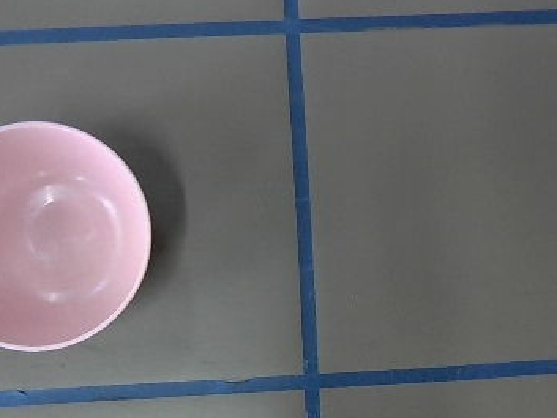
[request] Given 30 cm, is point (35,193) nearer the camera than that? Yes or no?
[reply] No.
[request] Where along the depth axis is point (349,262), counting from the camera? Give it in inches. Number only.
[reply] 19.1
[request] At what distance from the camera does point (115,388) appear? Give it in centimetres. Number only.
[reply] 47.8
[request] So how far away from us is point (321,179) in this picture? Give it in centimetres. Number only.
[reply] 49.0
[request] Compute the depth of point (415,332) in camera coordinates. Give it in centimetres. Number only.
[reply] 47.8
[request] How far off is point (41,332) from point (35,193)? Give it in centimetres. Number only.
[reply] 9.2
